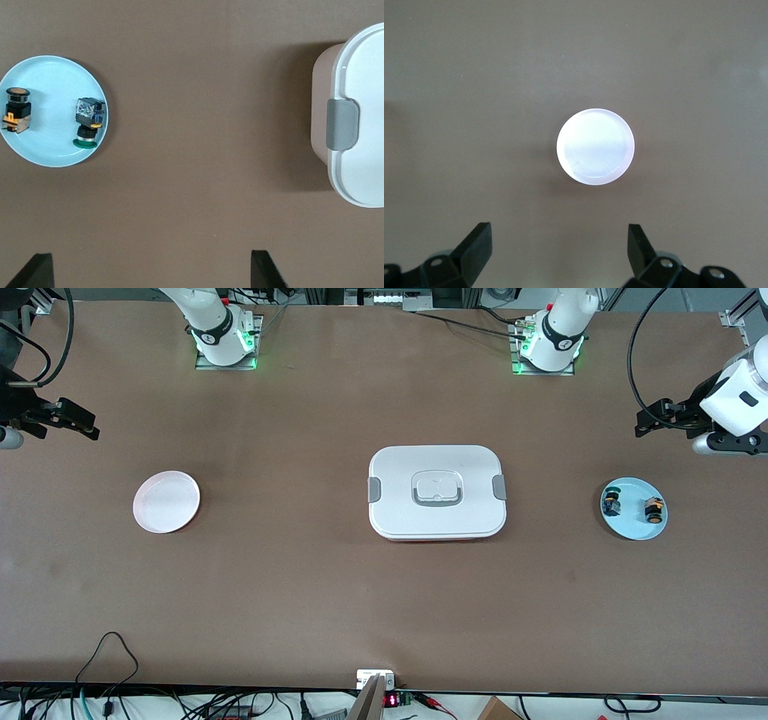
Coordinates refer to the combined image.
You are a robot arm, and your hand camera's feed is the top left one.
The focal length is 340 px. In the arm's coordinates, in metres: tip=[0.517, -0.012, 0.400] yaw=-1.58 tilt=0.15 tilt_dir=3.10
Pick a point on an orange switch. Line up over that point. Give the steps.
Orange switch: pixel (17, 109)
Spot straight below the gripper: (169, 110)
Error right in the picture: about -0.238 m
Error up in the picture: about 0.013 m
Picture right, in the arm's axes = (cos(yaw), sin(yaw)) = (cos(-1.58), sin(-1.58)) = (-0.009, -1.000)
Picture up, in the arm's axes = (-sin(yaw), cos(yaw)) = (1.000, -0.009)
Move = error right * picture right + error up * picture up = -0.238 * (-0.009, -1.000) + 0.013 * (1.000, -0.009) = (0.015, 0.238) m
Goal = tip + move = (0.517, -0.012) + (0.015, 0.238) = (0.532, 0.226) m
Distance to move = sqrt(0.015^2 + 0.238^2) = 0.238 m
Lined up before the move (within 0.02 m)? 0.238 >= 0.02, so no
